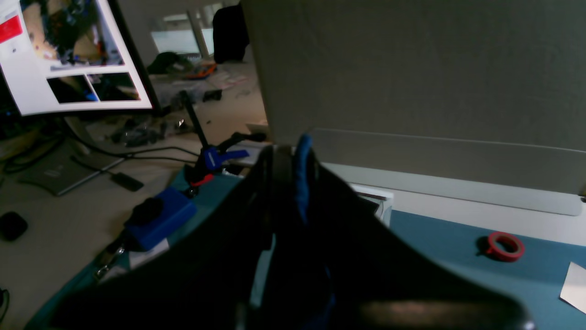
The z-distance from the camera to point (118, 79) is 20.4 in.
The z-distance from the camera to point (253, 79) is 41.9 in.
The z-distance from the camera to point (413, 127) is 18.7 in.
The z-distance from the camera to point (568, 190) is 17.5 in.
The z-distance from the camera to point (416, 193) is 18.7 in.
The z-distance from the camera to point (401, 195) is 18.7 in.
